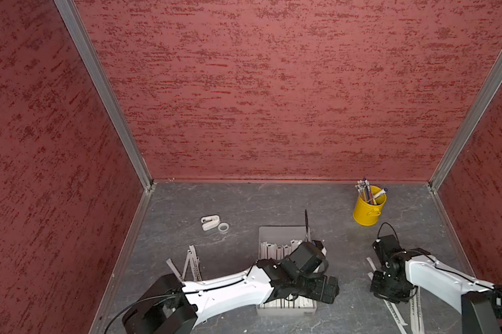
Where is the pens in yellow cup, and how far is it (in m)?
(362, 185), 0.978 m
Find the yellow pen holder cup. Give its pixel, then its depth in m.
(366, 214), 1.051 m
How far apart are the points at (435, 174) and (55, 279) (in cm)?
133.2
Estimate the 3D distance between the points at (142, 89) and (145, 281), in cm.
61.0
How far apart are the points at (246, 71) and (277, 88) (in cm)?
10.9
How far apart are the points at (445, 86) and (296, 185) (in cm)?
60.6
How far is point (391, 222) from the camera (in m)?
1.109
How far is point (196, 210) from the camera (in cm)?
114.1
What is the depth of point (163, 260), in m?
0.998
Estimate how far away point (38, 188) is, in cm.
70.2
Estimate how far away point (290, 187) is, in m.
1.225
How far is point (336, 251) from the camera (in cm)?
102.9
